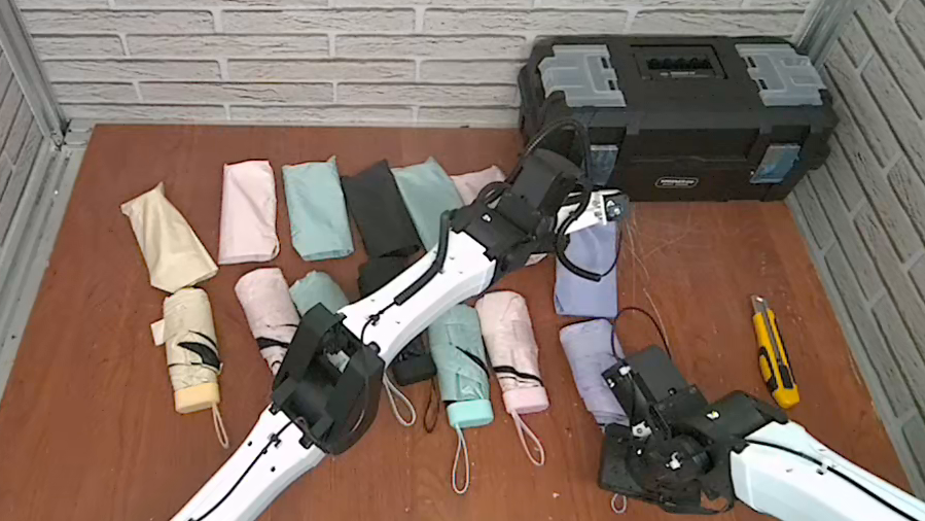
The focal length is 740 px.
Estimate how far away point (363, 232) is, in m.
1.08
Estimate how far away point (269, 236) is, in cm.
106.8
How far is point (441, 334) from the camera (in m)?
0.95
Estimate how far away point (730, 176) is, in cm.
107.1
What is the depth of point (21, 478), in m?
0.87
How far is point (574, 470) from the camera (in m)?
0.88
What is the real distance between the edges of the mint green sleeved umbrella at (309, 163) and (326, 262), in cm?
16.8
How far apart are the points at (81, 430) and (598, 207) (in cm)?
69.0
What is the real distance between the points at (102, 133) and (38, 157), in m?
0.11
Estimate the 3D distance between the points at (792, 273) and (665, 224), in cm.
18.2
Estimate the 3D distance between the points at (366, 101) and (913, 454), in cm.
89.3
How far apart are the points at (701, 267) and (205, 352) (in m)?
0.70
